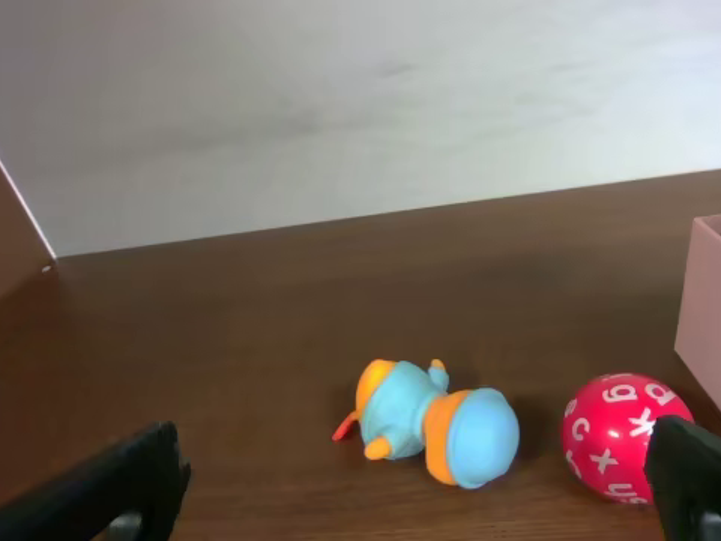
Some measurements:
Which side of the blue-and-orange duck toy, left or right, should a spoon go if it must sit between the blue-and-orange duck toy and the red ball in the picture?
Right.

If the blue-and-orange duck toy is towed to the right on screen, is it being pulled toward the red ball?
Yes.

